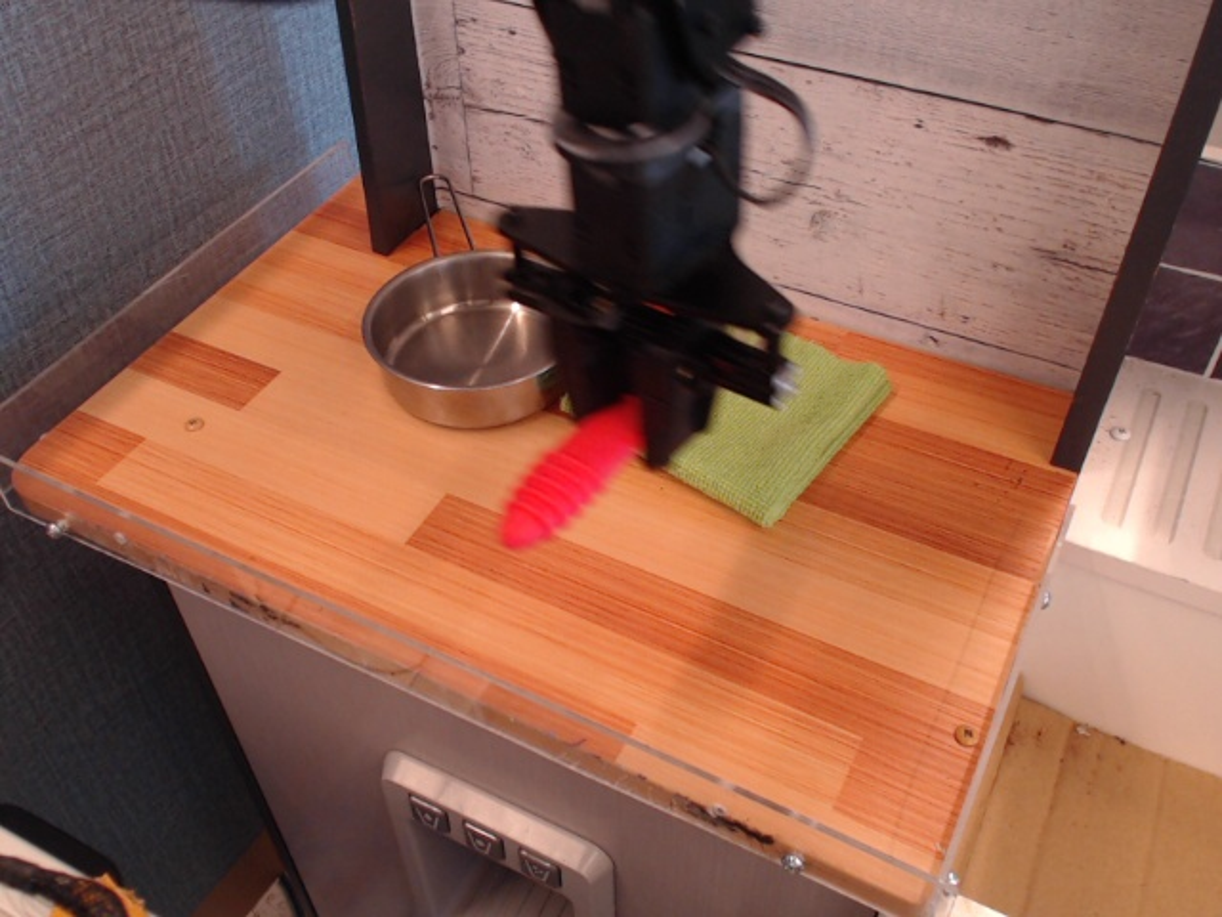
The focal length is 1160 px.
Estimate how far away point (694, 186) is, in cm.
31.4
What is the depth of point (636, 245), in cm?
31.1
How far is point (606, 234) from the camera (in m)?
0.316
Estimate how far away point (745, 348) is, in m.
0.330
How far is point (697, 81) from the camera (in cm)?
28.0
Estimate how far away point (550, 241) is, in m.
0.342
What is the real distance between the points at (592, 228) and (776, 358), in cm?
6.2
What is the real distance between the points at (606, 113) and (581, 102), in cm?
0.7
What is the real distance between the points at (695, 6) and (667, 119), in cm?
3.1
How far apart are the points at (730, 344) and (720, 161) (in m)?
0.051
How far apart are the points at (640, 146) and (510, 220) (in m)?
0.072
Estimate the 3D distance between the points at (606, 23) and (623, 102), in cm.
2.0
